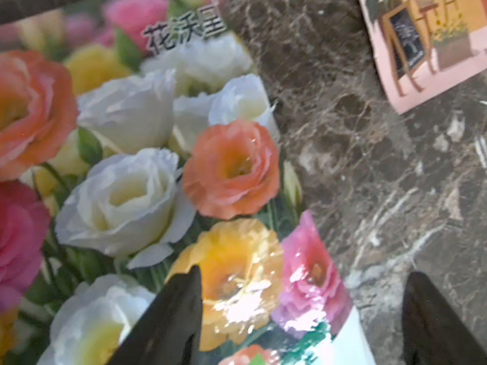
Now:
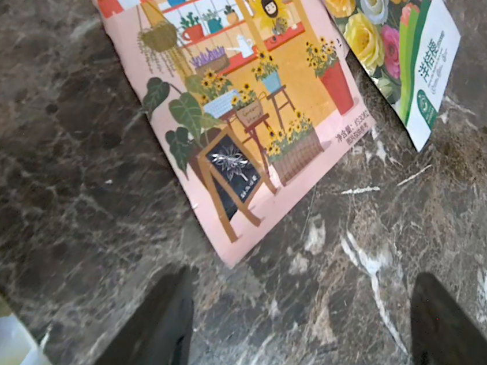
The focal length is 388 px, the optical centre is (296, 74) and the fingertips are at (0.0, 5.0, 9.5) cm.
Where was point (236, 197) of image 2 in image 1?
[405, 63]
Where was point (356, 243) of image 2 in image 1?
out of view
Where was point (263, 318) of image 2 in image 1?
[410, 171]
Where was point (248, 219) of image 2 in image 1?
[412, 84]
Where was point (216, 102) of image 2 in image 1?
out of view
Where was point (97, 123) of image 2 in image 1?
out of view
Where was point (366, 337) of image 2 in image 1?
[484, 231]
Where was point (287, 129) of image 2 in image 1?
[449, 23]
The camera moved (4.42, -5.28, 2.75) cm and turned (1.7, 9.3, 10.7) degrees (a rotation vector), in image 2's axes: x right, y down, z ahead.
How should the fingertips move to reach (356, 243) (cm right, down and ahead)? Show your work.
Match in image 1: out of view, so can't triangulate
Estimated depth ≈ 19.8 cm
Right of the camera ≈ 3.1 cm
Down from the camera ≈ 8.1 cm
From the fingertips = (right, down, depth) - fingertips = (3.1, 8.1, 19.8) - (0.0, 5.0, 9.5) = (3.1, 3.1, 10.3) cm
Would the fingertips close on that exact spot? no
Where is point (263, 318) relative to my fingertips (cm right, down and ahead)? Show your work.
Match in image 1: (410, 171)
Lens distortion: small
Corrected for the turn = (410, 171) rotated by (-1.7, -9.3, -10.7) degrees = (361, 163)
Parallax in y = 163 - 318 = -155 px
Pixels from centre = 163 - 74 = 89 px
Depth = (focal length * move down - pixels from centre * move ahead) / parallax = (388 * (-5.28) - 89 * 2.75) / (-155) = (-2048.64 - 244.75) / (-155) = -2293.39 / (-155) = 14.8 cm
Right of the camera ≈ -1.3 cm
Down from the camera ≈ 8.7 cm
From the fingertips = (right, down, depth) - fingertips = (-1.3, 8.7, 14.8) - (0.0, 5.0, 9.5) = (-1.3, 3.7, 5.3) cm
Would the fingertips close on that exact spot? no
